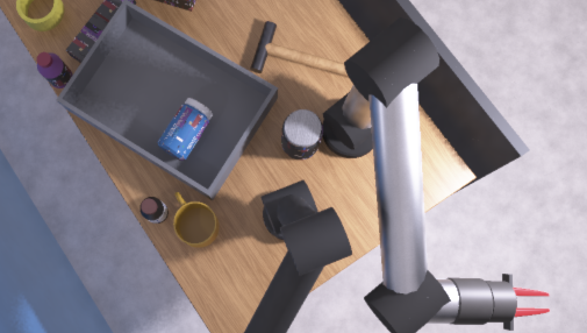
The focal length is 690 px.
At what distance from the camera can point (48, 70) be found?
4.478ft

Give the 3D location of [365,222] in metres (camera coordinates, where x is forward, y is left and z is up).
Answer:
(1.427, -0.146, -0.115)

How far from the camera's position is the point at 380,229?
107.9 cm

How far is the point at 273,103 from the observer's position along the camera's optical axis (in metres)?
1.45

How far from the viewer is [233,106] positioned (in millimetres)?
1460

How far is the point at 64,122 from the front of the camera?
2.34m

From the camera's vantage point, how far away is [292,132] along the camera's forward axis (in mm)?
1327

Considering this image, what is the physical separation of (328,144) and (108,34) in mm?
519

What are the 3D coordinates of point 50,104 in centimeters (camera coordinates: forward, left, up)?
(235.1, 85.8, 22.1)

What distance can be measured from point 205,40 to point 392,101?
2.033 feet

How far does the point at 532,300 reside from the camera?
228.6cm

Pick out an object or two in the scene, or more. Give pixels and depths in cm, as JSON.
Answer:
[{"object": "box", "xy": [98, 23], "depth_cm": 144.9}, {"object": "jar", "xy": [301, 134], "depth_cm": 132.7}, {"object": "mug", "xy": [195, 222], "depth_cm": 141.1}]

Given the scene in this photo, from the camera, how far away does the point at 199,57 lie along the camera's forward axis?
4.849 ft

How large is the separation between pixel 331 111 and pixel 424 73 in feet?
1.05
